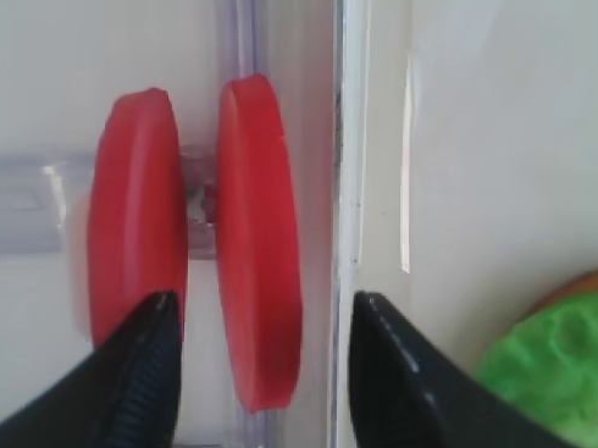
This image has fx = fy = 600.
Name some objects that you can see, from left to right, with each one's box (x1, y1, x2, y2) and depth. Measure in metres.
- red oval object: [88, 89, 188, 345], 0.114 m
- red oval object: [216, 76, 303, 411], 0.115 m

